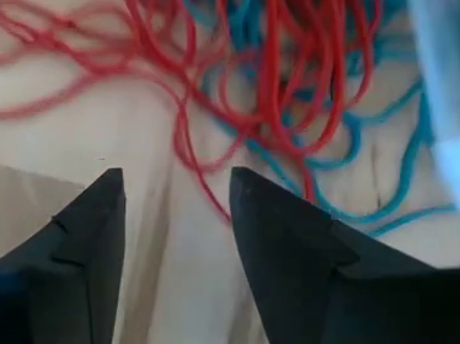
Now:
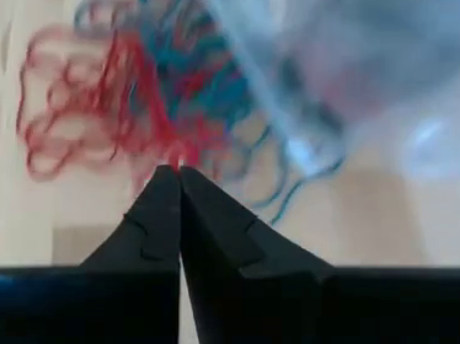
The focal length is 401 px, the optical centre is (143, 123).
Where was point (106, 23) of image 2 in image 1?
out of view
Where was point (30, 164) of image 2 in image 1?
out of view
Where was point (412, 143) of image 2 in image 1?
out of view
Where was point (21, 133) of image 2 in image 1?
out of view
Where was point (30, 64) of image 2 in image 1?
out of view
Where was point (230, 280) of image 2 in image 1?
on the gripper
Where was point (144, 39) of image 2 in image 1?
out of view
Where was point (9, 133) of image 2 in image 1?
out of view
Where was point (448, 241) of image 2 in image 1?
out of view
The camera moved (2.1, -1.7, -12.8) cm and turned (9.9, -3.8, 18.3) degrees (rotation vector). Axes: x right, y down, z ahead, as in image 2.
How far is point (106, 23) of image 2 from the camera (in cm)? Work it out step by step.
Match in image 1: out of view, so can't triangulate
Depth ≈ 32.2 cm
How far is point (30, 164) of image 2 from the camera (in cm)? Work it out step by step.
Match in image 1: out of view, so can't triangulate
Depth ≈ 27.8 cm
